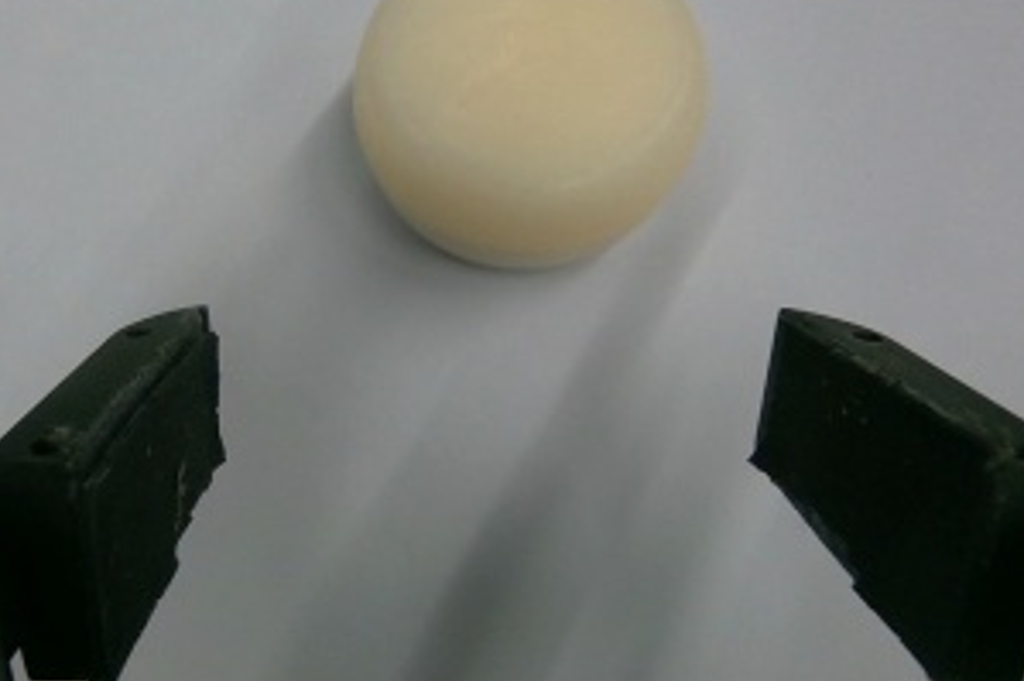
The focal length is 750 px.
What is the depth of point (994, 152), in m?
0.162
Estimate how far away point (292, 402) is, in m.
0.153
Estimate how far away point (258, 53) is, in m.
0.181
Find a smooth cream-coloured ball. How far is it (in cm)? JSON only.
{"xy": [532, 66], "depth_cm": 13.2}
